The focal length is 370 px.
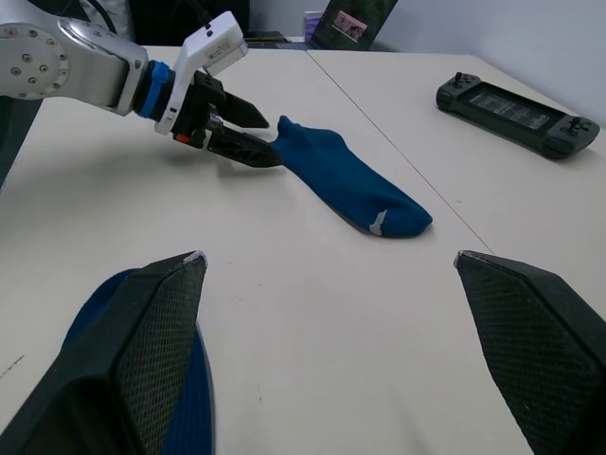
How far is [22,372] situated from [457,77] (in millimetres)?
607

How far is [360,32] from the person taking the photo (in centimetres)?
101.6

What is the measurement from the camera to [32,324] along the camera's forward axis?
21.3 centimetres

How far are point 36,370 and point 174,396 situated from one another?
0.167m

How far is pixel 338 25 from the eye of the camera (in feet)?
3.585

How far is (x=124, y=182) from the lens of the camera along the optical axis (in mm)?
319

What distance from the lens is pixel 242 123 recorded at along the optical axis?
15.77 inches

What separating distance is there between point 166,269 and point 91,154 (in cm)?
32.1

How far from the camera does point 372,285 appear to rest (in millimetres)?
270

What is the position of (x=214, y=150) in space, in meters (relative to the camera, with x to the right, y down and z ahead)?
(-0.079, -0.070, 0.334)

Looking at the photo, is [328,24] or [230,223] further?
[328,24]

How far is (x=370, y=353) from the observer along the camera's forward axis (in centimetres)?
22.6

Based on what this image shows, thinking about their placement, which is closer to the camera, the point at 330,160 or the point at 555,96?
the point at 330,160

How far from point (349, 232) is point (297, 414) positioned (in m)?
0.156

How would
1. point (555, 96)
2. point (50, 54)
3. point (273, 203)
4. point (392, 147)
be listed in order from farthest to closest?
point (555, 96)
point (392, 147)
point (273, 203)
point (50, 54)

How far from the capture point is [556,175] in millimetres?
444

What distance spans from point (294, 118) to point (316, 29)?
88.8 centimetres

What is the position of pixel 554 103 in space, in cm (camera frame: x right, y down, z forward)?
(45.0, -22.0, 64.4)

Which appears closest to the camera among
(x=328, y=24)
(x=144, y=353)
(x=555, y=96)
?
(x=144, y=353)

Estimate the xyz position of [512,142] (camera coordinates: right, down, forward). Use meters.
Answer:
(0.291, -0.116, 0.501)

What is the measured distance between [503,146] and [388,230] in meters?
0.284

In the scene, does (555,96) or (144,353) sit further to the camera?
(555,96)

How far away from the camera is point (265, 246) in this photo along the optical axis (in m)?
0.285
